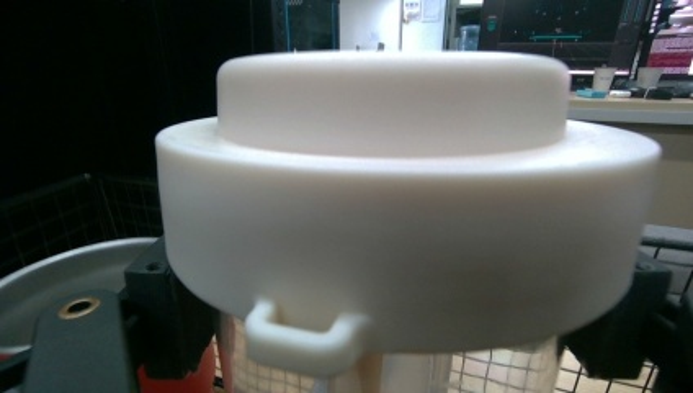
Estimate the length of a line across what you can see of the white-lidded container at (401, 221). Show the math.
Real size ≈ 4.3 cm
Opposite edges: (403, 52), (419, 353)
Size in pixels = √((419 − 403)² + (353 − 52)²) = 301 px
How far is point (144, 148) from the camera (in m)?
1.236
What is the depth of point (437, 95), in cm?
5.0
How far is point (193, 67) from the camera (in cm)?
117.9
